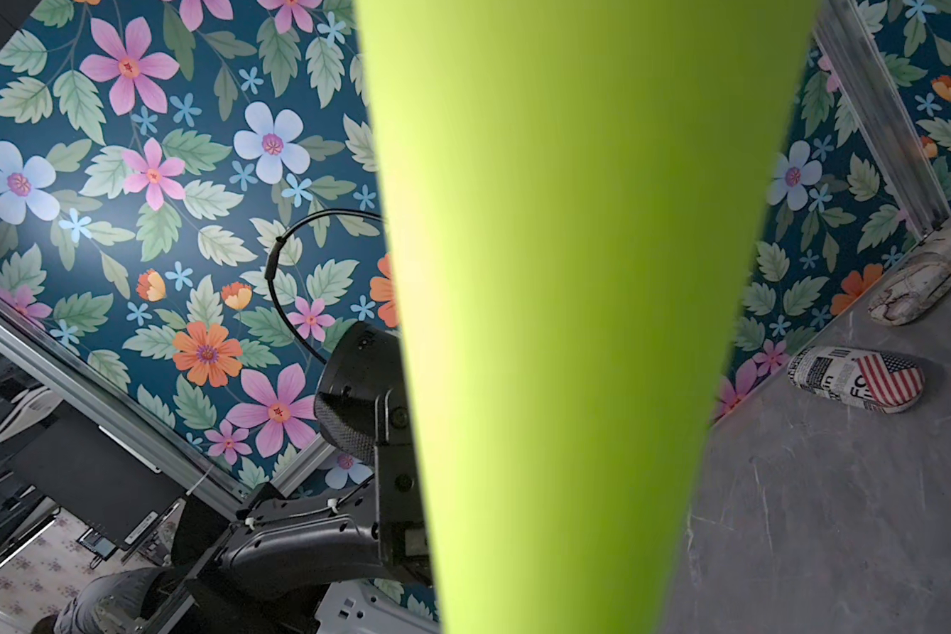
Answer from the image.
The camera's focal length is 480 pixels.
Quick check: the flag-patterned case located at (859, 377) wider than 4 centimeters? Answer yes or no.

Yes.

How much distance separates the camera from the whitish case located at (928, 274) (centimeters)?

59 centimeters.

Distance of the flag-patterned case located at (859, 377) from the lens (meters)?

0.57 meters.

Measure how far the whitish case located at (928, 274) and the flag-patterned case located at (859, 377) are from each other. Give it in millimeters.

158 millimeters.

